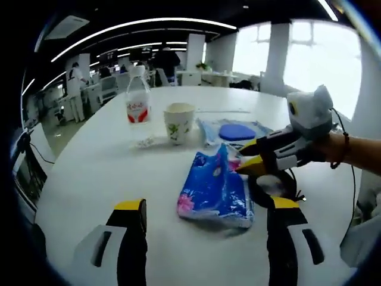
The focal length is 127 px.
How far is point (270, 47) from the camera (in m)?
2.04
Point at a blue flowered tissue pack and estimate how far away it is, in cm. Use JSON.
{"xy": [215, 192], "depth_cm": 17.0}
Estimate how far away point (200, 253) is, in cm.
11.2
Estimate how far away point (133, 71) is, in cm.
17.7
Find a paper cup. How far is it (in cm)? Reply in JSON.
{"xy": [178, 122], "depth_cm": 24.6}
